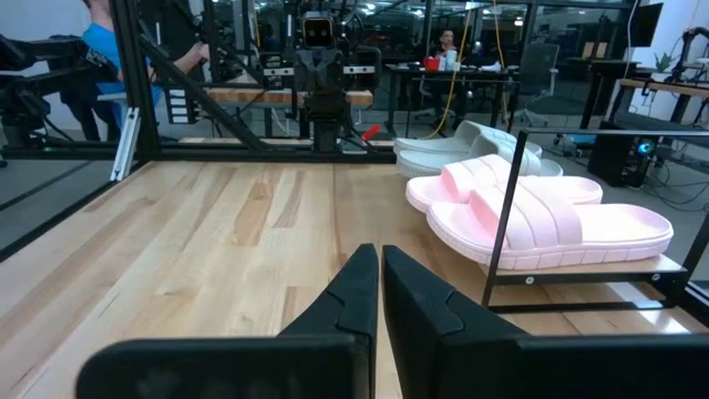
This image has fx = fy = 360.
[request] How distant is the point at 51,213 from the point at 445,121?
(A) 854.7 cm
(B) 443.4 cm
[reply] B
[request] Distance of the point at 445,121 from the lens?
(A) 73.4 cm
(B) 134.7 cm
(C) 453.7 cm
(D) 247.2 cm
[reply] C
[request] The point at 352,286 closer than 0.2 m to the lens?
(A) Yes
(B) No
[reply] A
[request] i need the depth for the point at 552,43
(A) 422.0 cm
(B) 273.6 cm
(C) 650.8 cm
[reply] A
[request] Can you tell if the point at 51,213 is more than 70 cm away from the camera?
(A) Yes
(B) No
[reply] B
